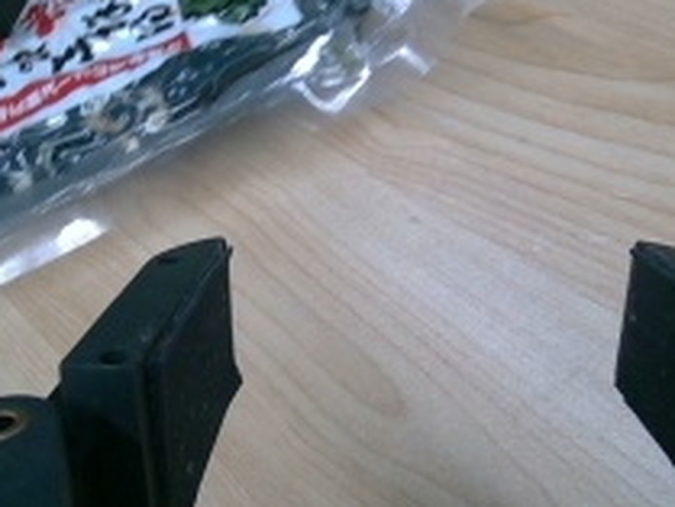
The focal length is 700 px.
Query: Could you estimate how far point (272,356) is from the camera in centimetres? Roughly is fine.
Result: 16 cm.
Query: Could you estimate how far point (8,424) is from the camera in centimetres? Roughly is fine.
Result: 7 cm.
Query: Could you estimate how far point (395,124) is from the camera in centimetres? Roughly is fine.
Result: 20 cm.
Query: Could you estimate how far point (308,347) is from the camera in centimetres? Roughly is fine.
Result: 16 cm.
